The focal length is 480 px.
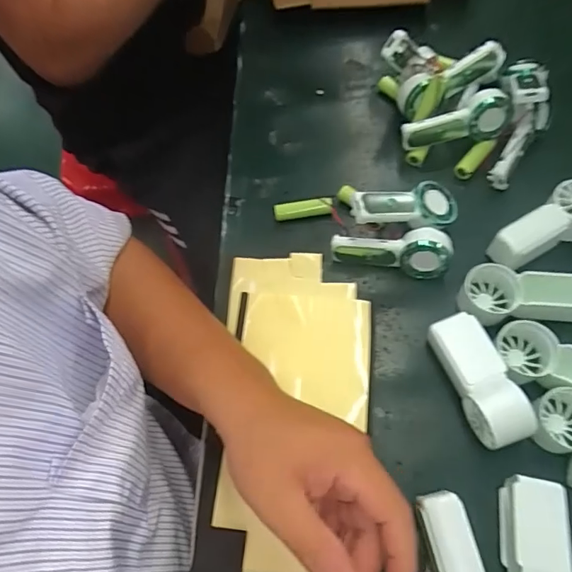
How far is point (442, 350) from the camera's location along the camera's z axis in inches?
13.70

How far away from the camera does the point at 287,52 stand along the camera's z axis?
1.758 ft

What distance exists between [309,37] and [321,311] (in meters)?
0.320

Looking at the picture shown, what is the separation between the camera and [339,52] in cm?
51.4

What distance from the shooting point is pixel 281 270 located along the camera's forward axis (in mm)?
409

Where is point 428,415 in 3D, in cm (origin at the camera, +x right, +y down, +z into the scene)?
(10.5, 9.5, 35.4)

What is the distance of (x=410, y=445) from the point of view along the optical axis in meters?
0.348

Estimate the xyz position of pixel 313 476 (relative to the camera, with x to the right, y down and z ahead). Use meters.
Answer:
(0.015, 0.103, 0.263)

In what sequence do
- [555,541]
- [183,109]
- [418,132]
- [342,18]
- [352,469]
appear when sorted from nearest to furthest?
1. [352,469]
2. [555,541]
3. [418,132]
4. [342,18]
5. [183,109]

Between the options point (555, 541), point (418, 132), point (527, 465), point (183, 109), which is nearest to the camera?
point (555, 541)

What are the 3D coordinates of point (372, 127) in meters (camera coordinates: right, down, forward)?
(0.084, -0.153, 0.467)

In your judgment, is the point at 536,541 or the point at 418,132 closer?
the point at 536,541

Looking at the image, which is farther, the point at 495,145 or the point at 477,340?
the point at 495,145

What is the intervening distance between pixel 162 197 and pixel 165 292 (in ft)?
1.292

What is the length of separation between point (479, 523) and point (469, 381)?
0.311 feet

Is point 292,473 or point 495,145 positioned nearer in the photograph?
point 292,473

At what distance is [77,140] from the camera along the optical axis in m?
0.726

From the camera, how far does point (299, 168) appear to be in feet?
1.468

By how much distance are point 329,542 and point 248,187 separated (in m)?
0.313

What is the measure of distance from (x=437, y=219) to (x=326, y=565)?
265 millimetres

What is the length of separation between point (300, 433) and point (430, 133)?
29.0 cm

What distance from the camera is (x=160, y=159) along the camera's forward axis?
2.289ft

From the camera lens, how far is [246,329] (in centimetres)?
39.4
